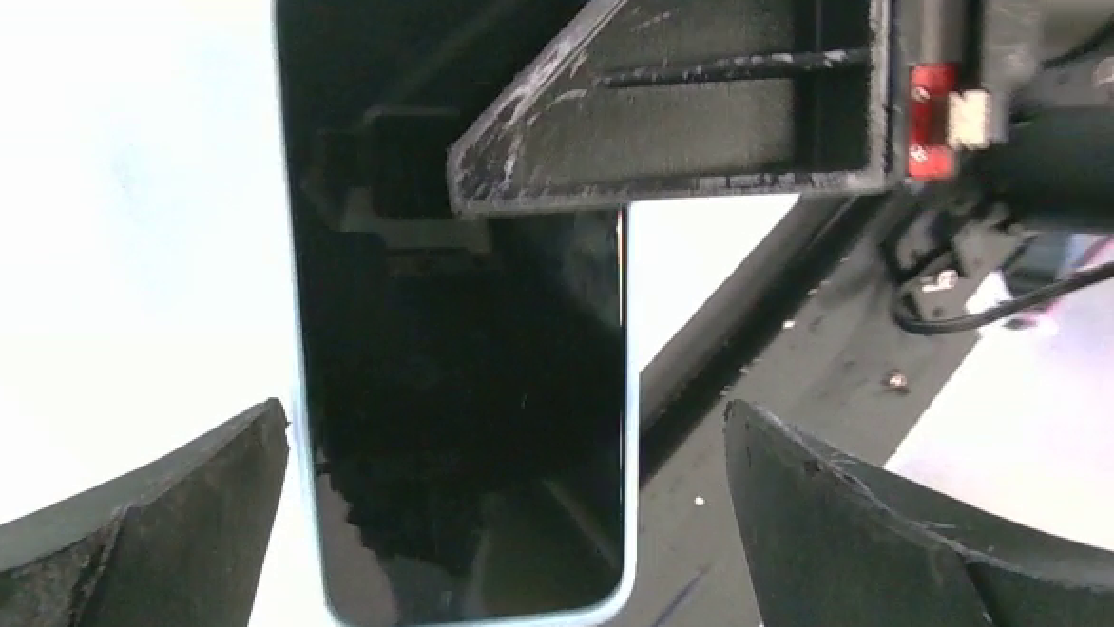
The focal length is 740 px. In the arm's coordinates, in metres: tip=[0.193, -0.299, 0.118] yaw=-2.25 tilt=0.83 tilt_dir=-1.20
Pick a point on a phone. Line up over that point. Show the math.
Phone: at (451, 439)
Where the gripper would land: (475, 403)
Gap right in the image ≈ -0.005 m
Gap up in the image ≈ -0.008 m
Image right, in the arm's axes = (cos(yaw), sin(yaw)) = (cos(-2.25), sin(-2.25)) = (-0.628, -0.778)
Image up, in the arm's axes = (-sin(yaw), cos(yaw)) = (0.778, -0.628)
Move = gap right × image right + gap up × image up = -0.005 × (-0.628, -0.778) + (-0.008) × (0.778, -0.628) = (-0.003, 0.009) m
New position = tip + move = (0.193, -0.299) + (-0.003, 0.009) = (0.190, -0.290) m
Distance to move = √((-0.003)² + 0.009²) = 0.009 m
Already lined up (within 0.02 m)? 0.009 < 0.02, so yes
